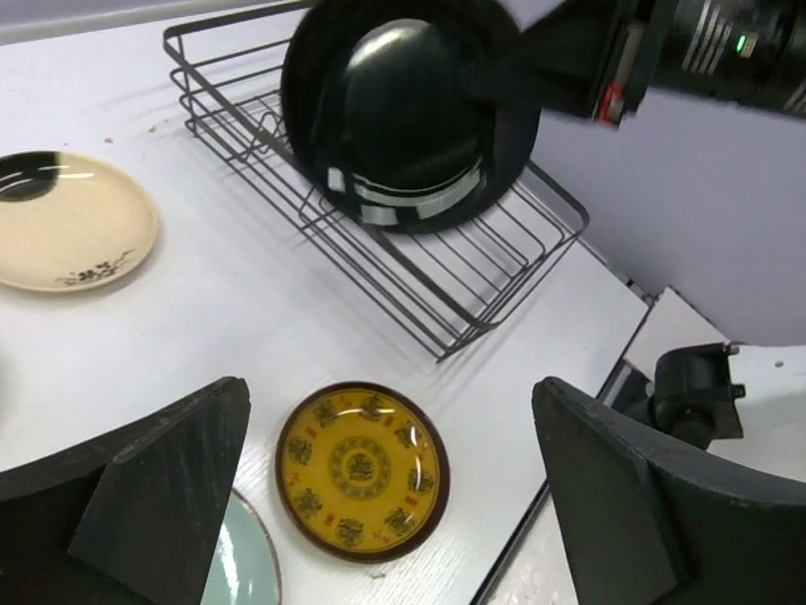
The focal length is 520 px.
Lateral shift needed to align the end effector with the small cream plate at pixel <69, 224>? Round it.
29 cm to the left.
How far in the gripper's pointing direction does the glossy black plate at pixel <411, 158> lie beyond the fingertips? Round it.
19 cm.
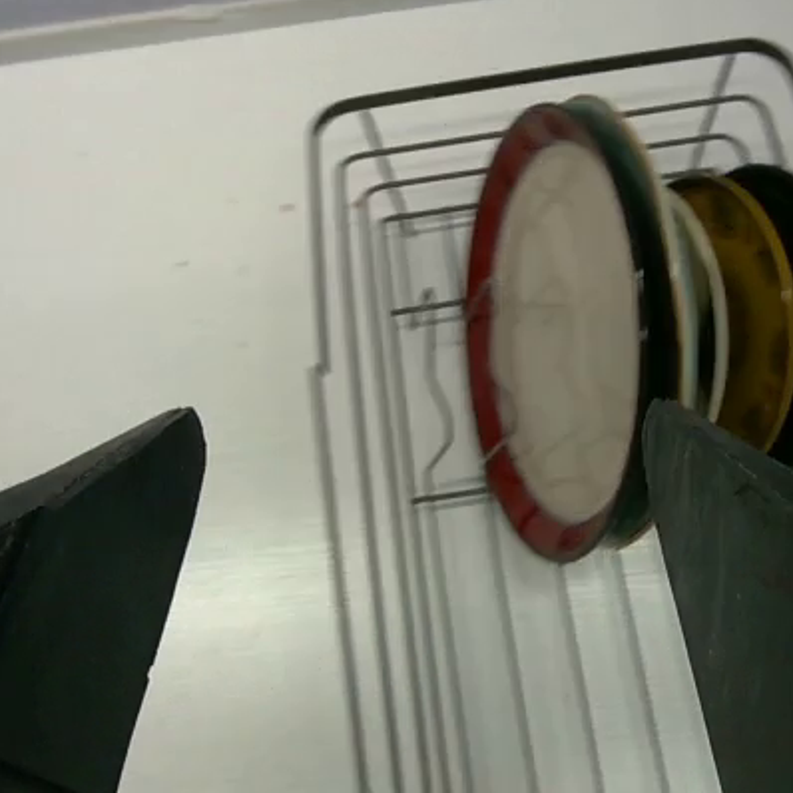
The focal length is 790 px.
Lateral shift needed to align the end effector with the yellow plate at pixel <754, 265>? Round it.
14 cm to the right.
How far in the gripper's pointing direction does the yellow plate at pixel <754, 265> lie beyond the fingertips? Round it.
15 cm.
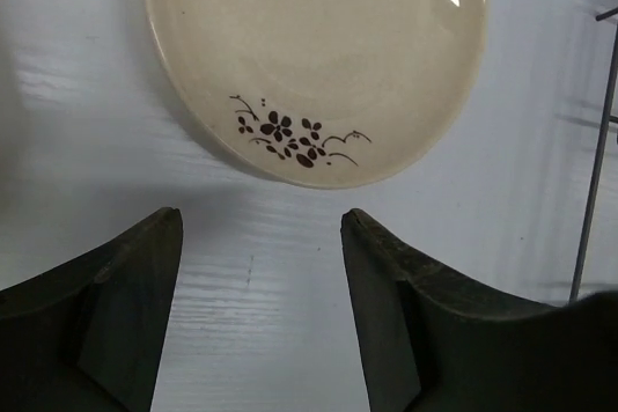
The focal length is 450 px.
How far in the gripper's pointing direction does the small cream round plate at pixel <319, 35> lie beyond the fingertips? Round it.
8 cm.
